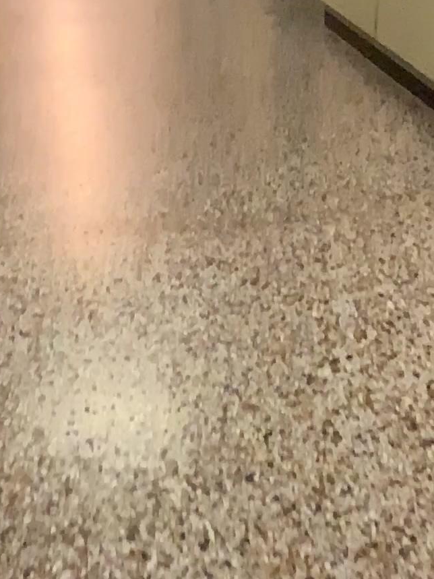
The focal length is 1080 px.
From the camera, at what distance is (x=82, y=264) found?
11.3 feet

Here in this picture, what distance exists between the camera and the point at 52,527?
2179mm

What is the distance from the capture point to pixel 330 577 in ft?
6.72

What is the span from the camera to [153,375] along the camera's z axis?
2769 mm

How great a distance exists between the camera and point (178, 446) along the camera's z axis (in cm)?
247

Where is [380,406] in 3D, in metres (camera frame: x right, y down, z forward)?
(0.40, 0.28, 2.63)

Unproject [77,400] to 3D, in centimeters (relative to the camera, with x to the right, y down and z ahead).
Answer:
(-35, 28, 265)

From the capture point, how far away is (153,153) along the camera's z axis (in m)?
4.47

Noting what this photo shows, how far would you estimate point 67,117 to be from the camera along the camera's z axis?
4913 mm

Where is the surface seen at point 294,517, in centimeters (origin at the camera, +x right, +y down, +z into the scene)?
(16, 47, 223)

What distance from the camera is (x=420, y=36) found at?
190 inches

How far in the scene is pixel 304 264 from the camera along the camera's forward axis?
3.42 meters
